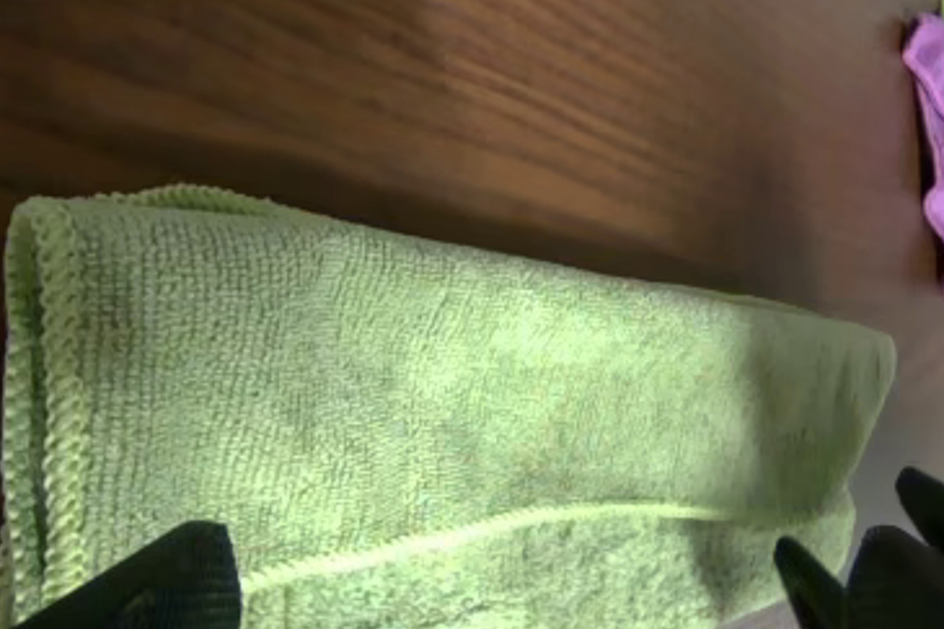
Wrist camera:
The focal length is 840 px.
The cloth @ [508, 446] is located 102 mm from the end effector's fingertips.
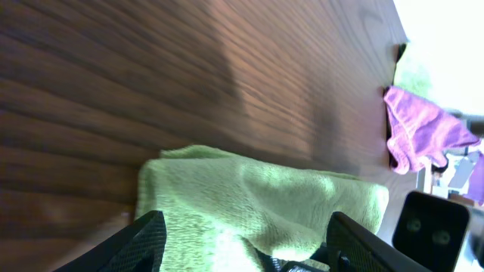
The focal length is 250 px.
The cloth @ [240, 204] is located 26 mm from the end effector's fingertips.
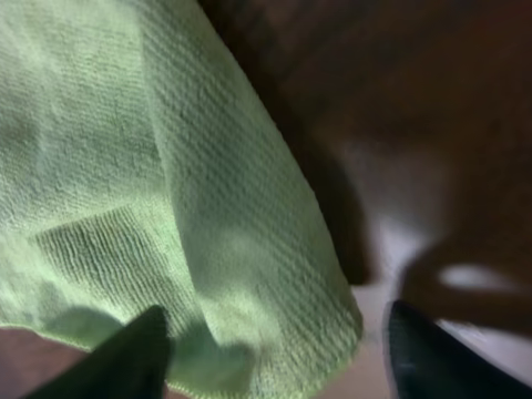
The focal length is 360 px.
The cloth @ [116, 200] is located 76 mm from the end effector's fingertips.
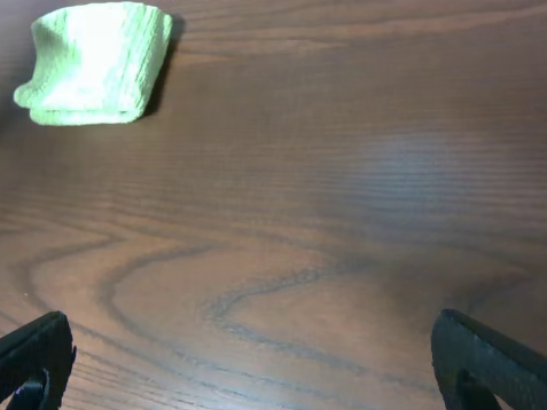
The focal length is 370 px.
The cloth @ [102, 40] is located 354 mm from the end effector's fingertips.
